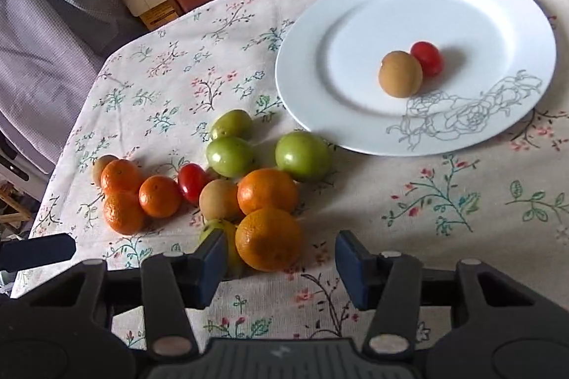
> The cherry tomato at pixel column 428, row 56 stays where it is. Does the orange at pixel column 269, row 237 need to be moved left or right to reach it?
Right
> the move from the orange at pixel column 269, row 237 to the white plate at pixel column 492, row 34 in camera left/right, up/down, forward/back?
Right: 156 millimeters, up: 124 millimeters, forward: 49 millimeters
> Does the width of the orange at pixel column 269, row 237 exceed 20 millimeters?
Yes
